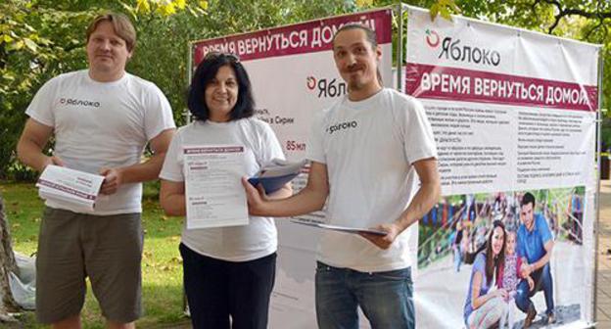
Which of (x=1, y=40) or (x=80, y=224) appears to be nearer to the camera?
(x=80, y=224)

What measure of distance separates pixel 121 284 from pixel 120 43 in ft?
4.09

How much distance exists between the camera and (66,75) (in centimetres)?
341

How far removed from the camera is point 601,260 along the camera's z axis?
916 centimetres

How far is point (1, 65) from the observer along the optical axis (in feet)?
50.2

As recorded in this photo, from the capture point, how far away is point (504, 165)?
4602 millimetres

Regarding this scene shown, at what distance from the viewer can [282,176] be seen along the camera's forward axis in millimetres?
2812

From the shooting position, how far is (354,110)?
2.81 metres

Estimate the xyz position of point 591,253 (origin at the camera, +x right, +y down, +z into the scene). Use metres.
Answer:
(2.48, 0.77, 5.52)

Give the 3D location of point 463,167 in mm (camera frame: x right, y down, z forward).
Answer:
(1064, 23, 4289)

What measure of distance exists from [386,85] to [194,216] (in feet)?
5.50

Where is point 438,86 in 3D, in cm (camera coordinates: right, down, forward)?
(85, -50, 407)

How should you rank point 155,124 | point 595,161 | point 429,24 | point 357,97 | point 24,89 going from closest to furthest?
point 357,97
point 155,124
point 429,24
point 595,161
point 24,89

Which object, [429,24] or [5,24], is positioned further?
[5,24]

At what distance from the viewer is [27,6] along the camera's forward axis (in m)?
8.74

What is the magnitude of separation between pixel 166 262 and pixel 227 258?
5491mm

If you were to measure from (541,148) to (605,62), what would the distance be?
9034 millimetres

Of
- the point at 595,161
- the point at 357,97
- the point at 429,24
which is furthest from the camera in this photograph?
the point at 595,161

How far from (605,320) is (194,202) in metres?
4.83

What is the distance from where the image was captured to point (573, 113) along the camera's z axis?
5.21m

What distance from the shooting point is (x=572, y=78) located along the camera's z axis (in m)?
5.15

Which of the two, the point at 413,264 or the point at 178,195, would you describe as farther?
the point at 413,264

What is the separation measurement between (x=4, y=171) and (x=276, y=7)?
37.8ft
